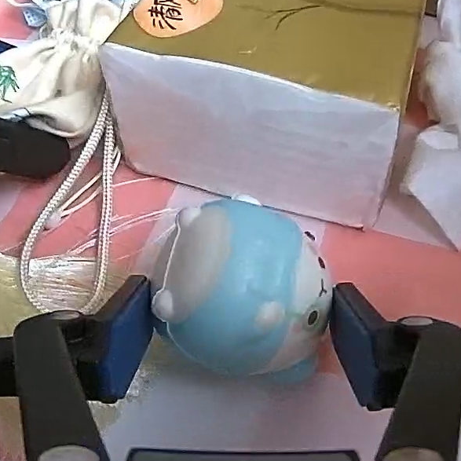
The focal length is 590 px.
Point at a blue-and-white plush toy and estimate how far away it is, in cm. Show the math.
Pixel: (243, 286)
Edges: (223, 373), (261, 206)
Size in the image = sqrt((261 - 223)^2 + (373 - 206)^2) = 171 px
Real size: about 3.9 cm
Distance = focal length * real size / size in the image = 590 * 3.9 / 171 = 13.5 cm
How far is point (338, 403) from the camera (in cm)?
15.7
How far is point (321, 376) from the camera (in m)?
0.16
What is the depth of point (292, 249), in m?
0.13
